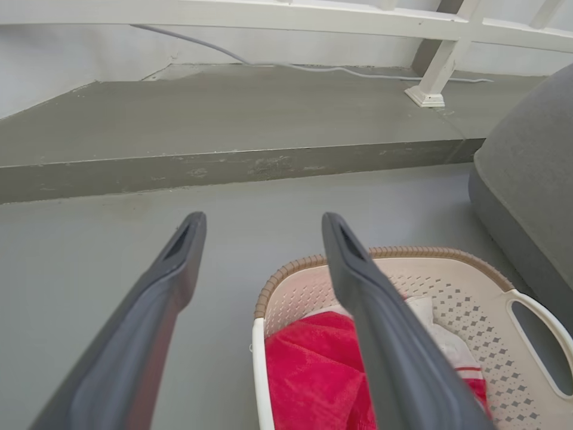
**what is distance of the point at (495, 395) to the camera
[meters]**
0.32

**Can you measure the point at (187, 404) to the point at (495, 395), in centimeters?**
33

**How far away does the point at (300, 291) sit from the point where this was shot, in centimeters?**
31

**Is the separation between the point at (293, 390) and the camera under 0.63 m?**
yes

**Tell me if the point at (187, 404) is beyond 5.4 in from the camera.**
yes

